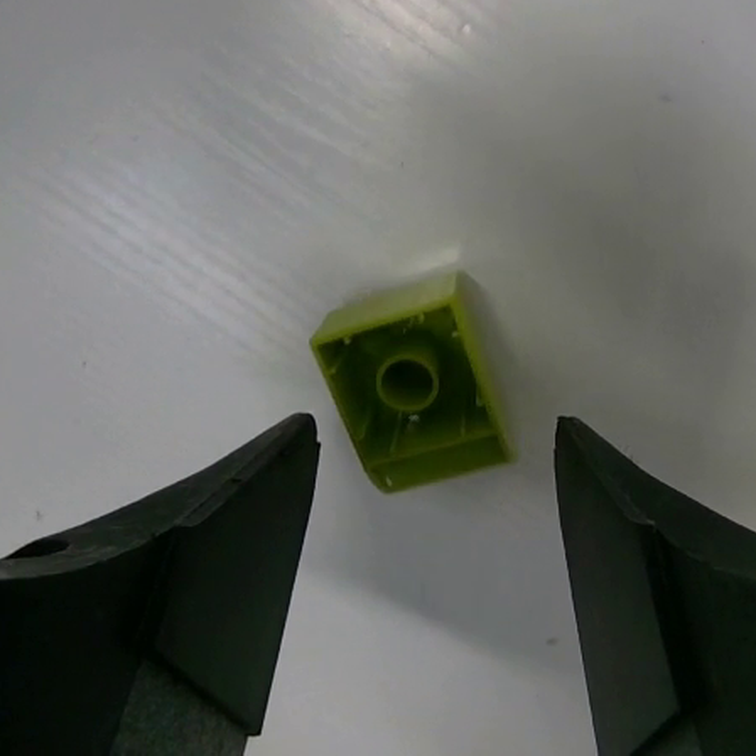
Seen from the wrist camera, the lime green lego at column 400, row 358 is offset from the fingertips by 0.006 meters left.
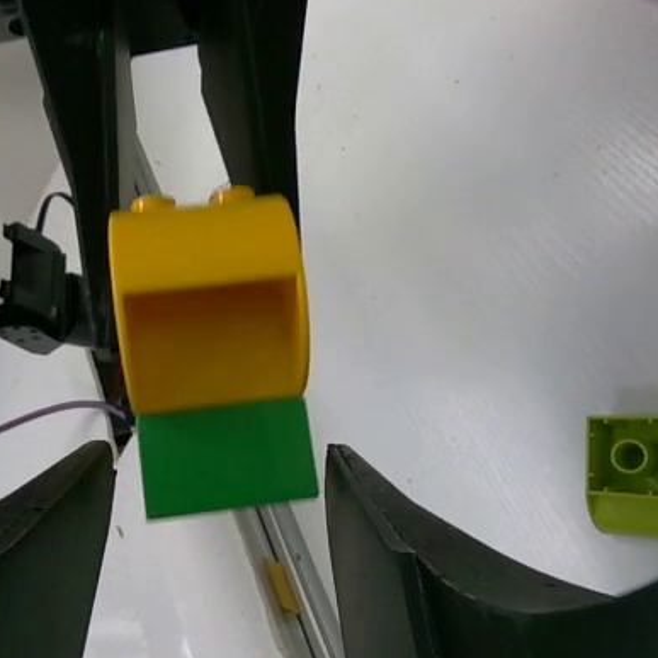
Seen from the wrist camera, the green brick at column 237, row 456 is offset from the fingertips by 0.005 meters right.
